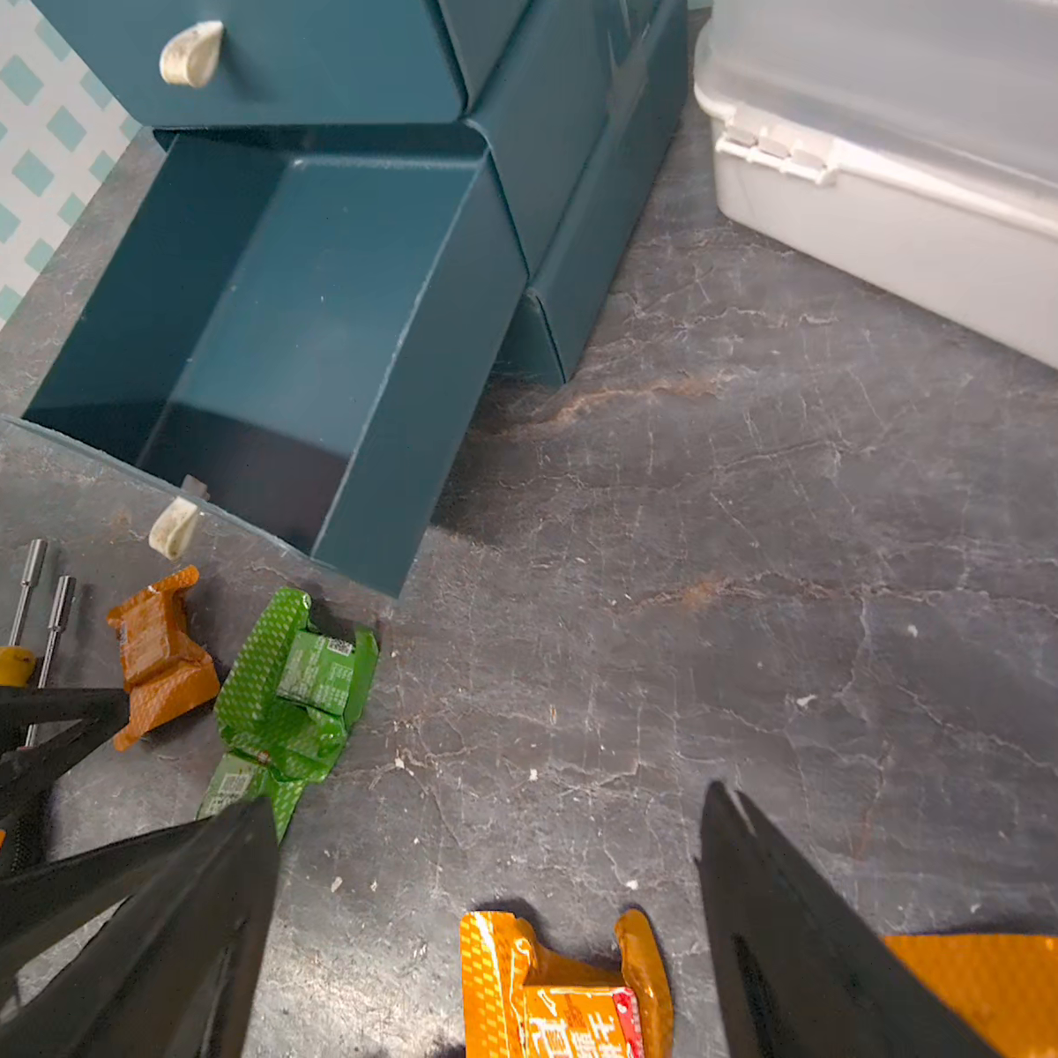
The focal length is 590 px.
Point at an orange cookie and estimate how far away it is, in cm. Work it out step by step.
Position in the image: (558, 991)
Endpoints: (464, 984), (669, 983)
Size in pixels = sqrt((669 - 464)**2 + (984 - 983)**2) = 205 px
Physical size ~ 7.5 cm
Distance = focal length * physical size / size in pixels = 590 * 7.5 / 205 = 21.6 cm
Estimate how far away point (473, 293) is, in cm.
22.8
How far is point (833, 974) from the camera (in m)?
0.067
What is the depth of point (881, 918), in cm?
20.2
